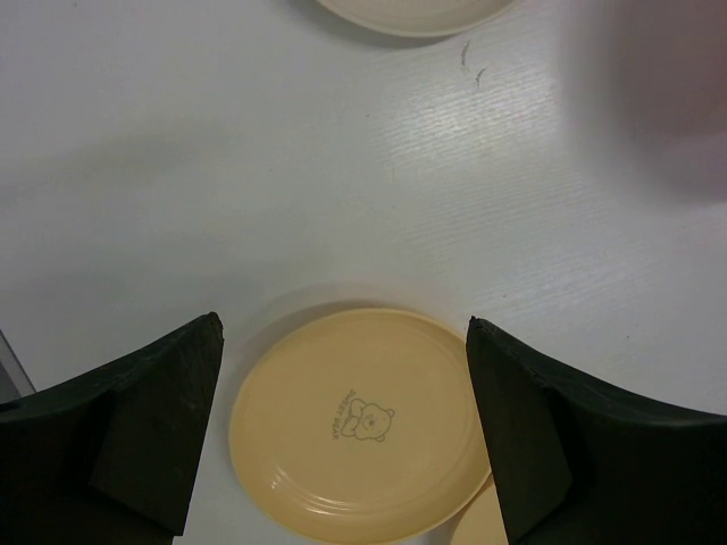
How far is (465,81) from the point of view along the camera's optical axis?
0.931 feet

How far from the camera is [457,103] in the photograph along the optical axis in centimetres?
28.7

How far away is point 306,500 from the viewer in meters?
0.344

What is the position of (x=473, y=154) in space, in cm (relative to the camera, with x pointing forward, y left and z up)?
(29.6, -7.0, 7.9)

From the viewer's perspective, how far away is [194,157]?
0.277m

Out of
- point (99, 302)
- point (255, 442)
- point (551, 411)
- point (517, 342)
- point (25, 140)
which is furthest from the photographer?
point (255, 442)

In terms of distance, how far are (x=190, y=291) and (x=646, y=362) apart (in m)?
0.353

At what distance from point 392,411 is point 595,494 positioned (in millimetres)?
278

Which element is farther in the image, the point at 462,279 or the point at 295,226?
the point at 462,279

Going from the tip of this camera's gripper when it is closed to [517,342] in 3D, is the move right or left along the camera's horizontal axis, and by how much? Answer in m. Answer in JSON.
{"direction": "right", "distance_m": 0.046}

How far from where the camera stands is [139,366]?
98mm

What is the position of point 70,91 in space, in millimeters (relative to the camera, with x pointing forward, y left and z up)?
(260, 175, 107)

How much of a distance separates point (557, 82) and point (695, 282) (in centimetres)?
19.1

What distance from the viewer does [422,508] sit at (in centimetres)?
35.2

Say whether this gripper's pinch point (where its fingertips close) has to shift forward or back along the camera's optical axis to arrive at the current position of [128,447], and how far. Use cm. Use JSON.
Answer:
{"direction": "back", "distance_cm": 6.1}

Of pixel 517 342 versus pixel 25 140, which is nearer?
pixel 517 342

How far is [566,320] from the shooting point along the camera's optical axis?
0.336m

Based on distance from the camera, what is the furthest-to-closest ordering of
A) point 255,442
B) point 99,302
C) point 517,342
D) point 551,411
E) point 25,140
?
1. point 255,442
2. point 99,302
3. point 25,140
4. point 517,342
5. point 551,411

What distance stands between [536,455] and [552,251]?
0.256 m

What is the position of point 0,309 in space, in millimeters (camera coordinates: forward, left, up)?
(288, 240, -24)

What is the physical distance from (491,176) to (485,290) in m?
0.081

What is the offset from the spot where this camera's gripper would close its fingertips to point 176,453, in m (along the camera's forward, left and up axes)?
(-0.039, 0.041, -0.026)

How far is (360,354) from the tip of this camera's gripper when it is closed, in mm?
175

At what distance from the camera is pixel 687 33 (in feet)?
0.951

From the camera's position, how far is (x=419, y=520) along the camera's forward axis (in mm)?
349

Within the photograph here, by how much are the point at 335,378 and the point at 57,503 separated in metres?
0.259

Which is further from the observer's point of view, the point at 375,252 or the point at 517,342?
the point at 375,252
